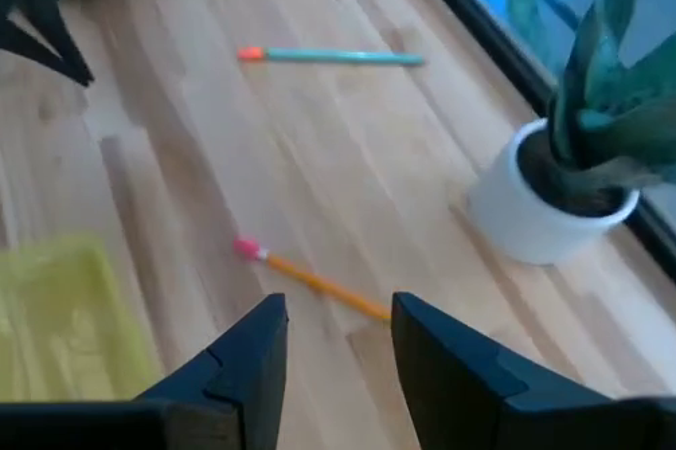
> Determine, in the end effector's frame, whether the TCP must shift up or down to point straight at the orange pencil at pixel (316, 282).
Down
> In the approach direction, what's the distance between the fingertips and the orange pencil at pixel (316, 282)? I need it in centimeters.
About 22 centimeters
